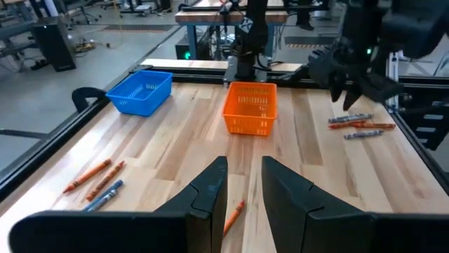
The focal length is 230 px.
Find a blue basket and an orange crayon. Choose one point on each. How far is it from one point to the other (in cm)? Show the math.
Blue basket: at (128, 99), depth ≈ 53.1 cm
Orange crayon: at (117, 168), depth ≈ 42.4 cm
Offset across the image ≈ 14.4 cm
Depth offset = 53.1 − 42.4 = 10.7 cm
Distance = √(offset across the image² + depth offset²) = √(14.4² + 10.7²) = 17.9 cm
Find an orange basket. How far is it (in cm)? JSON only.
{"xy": [250, 105], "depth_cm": 58.9}
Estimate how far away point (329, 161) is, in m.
0.427
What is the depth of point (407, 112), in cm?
63.3
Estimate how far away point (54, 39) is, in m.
2.859
